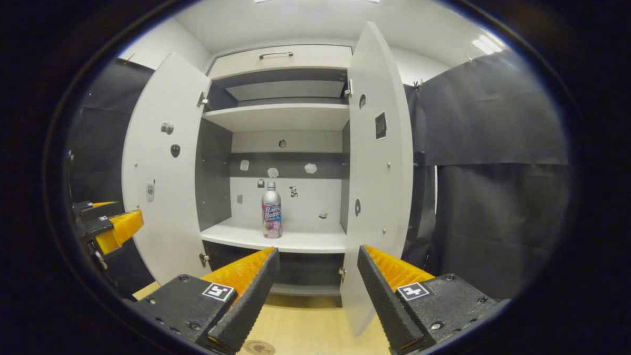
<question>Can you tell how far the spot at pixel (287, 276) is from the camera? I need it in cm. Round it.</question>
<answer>58 centimeters.</answer>
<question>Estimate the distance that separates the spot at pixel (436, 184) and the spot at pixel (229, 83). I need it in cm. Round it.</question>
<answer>136 centimeters.</answer>
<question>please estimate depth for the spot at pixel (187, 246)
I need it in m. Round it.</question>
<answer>0.37 meters.</answer>
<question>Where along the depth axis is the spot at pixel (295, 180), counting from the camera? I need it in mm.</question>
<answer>746 millimeters.</answer>
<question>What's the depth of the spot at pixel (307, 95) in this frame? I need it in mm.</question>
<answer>713 millimeters.</answer>
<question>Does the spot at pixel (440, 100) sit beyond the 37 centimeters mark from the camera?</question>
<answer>Yes.</answer>
